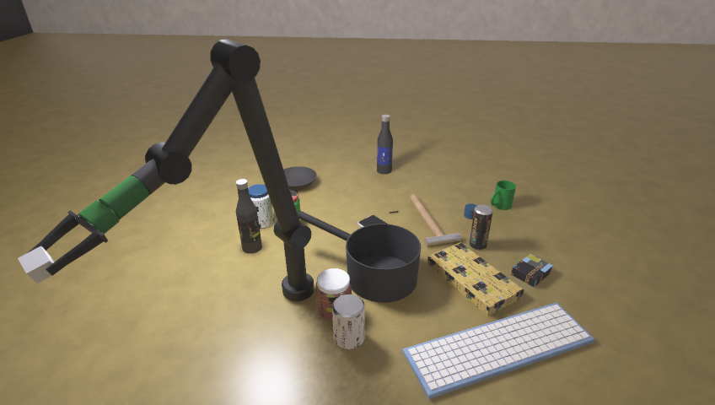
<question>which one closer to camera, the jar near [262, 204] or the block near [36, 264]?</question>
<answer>The block</answer>
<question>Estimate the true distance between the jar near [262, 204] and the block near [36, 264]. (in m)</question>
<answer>Roughly 0.73 m</answer>
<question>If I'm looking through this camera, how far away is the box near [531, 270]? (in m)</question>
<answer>Roughly 1.24 m</answer>
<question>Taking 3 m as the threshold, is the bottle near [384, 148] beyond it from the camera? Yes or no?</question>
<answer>No</answer>
